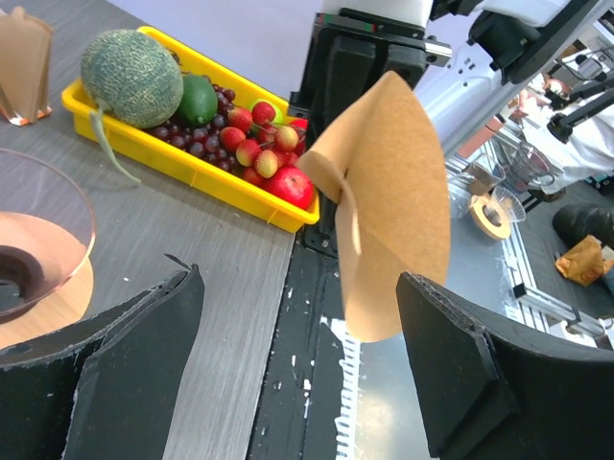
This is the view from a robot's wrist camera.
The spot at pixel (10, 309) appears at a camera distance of twenty-six centimetres.
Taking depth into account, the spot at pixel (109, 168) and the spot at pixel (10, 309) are twenty-nine centimetres apart.
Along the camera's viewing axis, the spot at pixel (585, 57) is eighty-five centimetres out.
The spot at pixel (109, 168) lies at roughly fifty centimetres from the camera.
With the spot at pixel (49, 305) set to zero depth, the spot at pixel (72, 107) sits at twenty centimetres.
